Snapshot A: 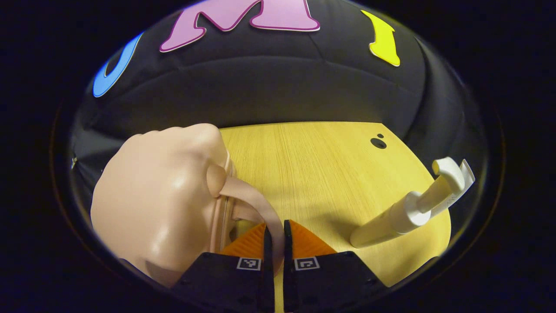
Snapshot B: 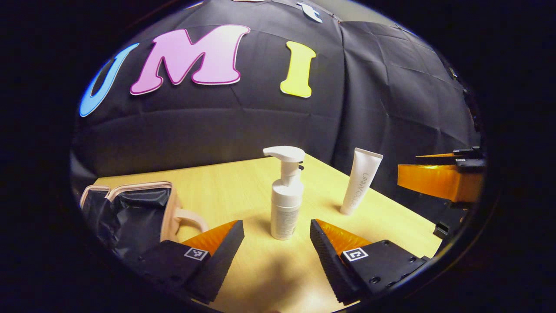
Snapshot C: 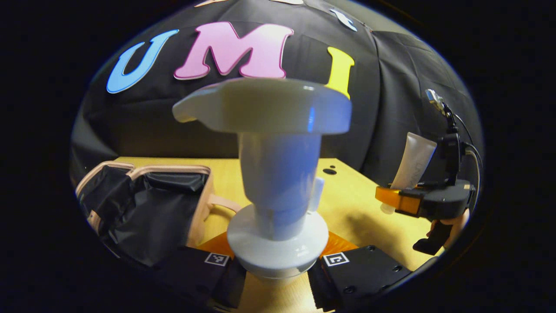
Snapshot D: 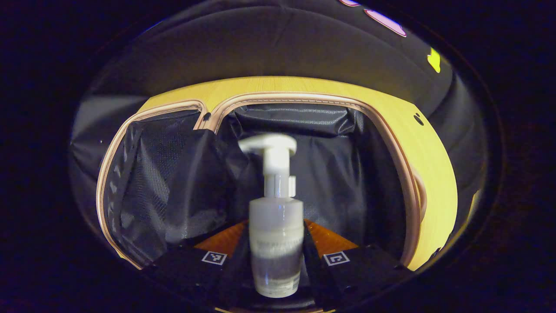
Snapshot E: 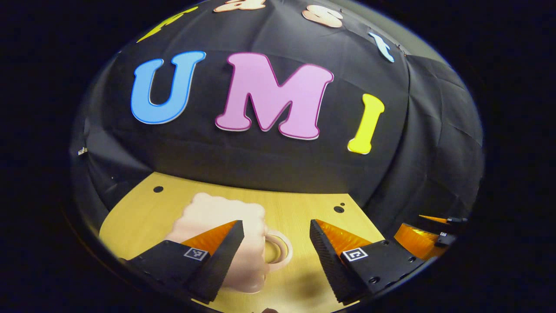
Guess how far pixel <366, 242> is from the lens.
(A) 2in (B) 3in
B
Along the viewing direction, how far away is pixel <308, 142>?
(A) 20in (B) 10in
A
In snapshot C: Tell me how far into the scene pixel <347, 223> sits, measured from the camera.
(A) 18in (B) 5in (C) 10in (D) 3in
C
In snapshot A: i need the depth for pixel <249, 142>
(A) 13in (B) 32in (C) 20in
A
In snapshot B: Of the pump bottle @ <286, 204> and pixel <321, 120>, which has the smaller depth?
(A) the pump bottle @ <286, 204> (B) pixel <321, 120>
A
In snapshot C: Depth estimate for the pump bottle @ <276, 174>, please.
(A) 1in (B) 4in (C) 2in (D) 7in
C
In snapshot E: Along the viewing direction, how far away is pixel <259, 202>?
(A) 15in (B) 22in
B
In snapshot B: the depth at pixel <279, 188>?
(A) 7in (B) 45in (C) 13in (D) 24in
A
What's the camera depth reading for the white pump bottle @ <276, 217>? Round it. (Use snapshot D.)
4in
